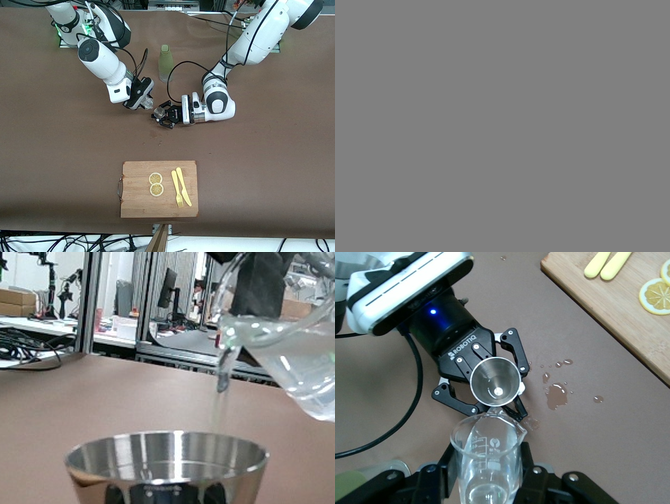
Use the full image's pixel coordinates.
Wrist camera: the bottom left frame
Going straight from the spot at (148,424) to the cup located at (313,329) covers 19.4 inches.
From the lens, the spot at (305,274) is about 8.8 inches away.
The actual distance between the spot at (318,313) and the spot at (272,486) is close to 13.0 inches.
The distance from the camera to the cup located at (313,329) is 8.3 inches.
